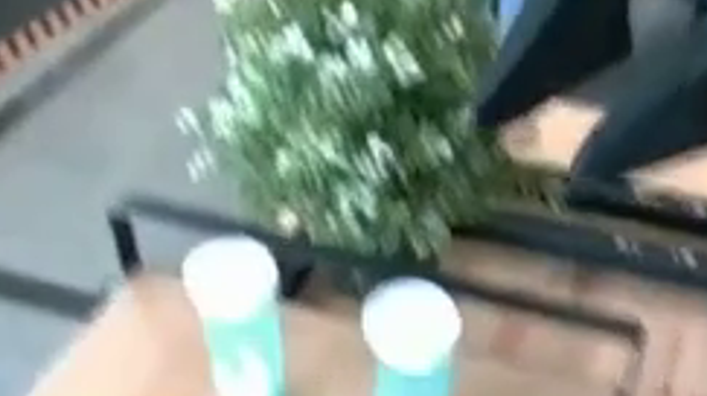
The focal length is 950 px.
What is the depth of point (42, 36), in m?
2.43
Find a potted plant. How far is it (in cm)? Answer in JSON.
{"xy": [333, 129], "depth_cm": 43.1}
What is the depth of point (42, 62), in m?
2.34
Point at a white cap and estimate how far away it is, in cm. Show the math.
Location: (231, 272)
Edges: (181, 278), (277, 278)
Size in pixels = 277 - 181 = 96 px
Real size ≈ 2.9 cm
Depth = focal length × real size / size in pixels = 950 × 2.9 / 96 = 28.7 cm
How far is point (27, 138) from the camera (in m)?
2.11
